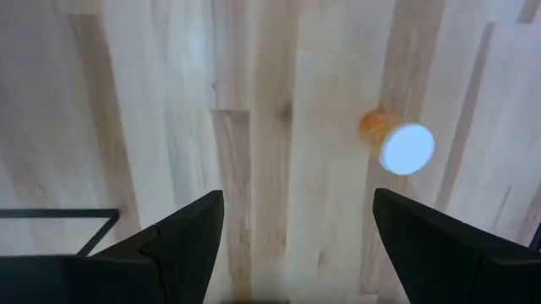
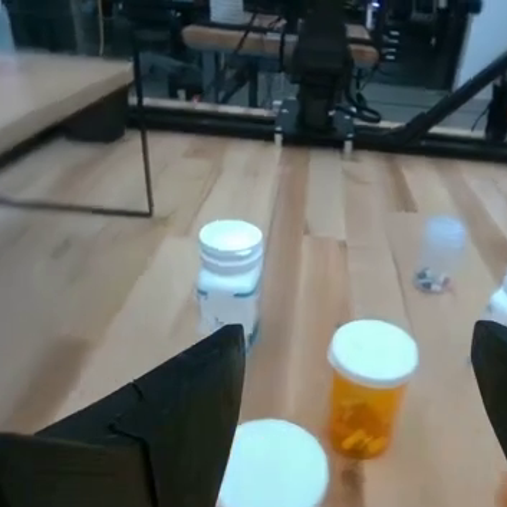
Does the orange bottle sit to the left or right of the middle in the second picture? Right.
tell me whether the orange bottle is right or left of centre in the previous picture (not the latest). Right.
